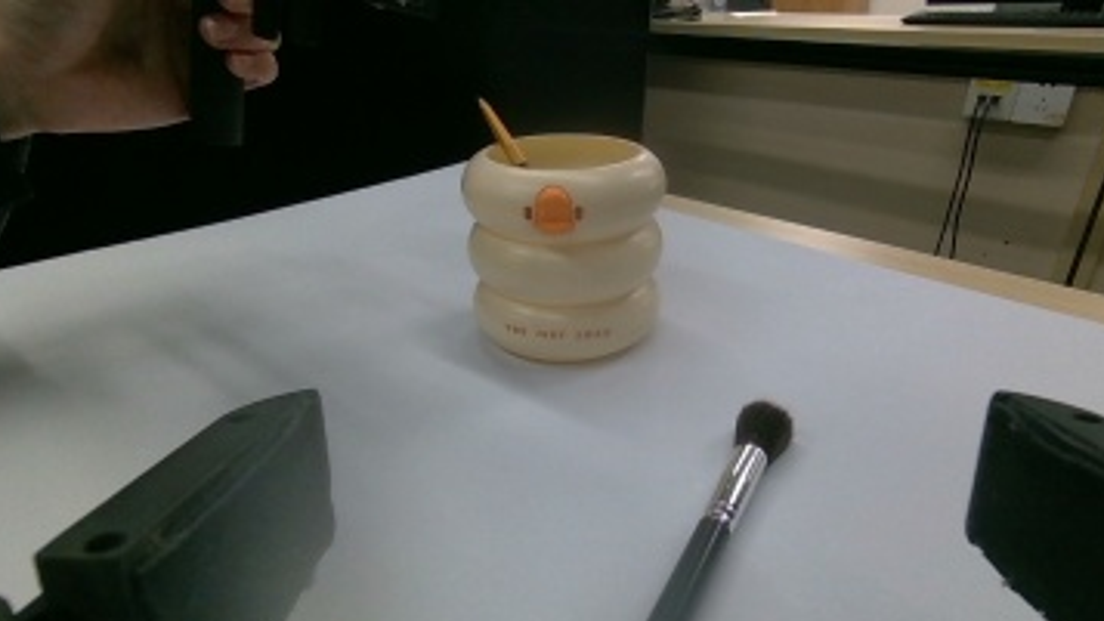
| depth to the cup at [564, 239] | 12 inches |
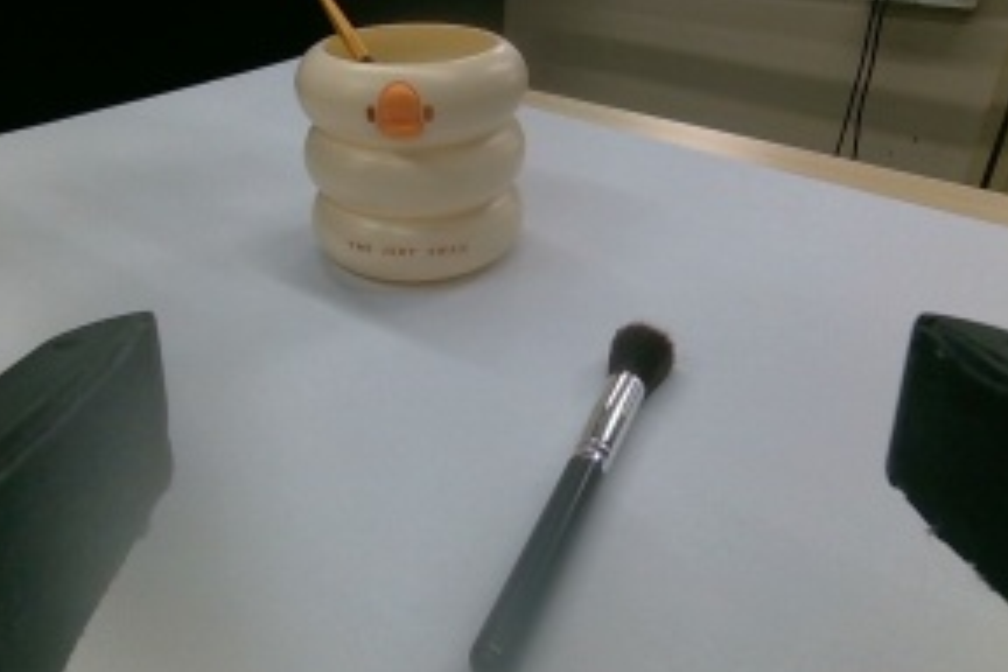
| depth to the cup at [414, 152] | 12 inches |
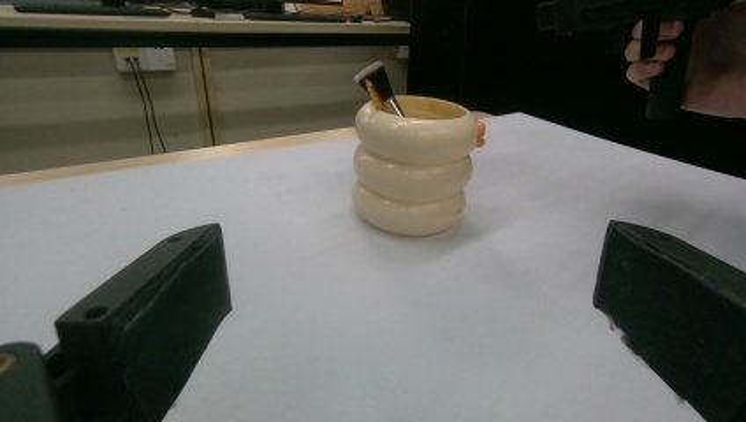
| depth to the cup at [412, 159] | 11 inches |
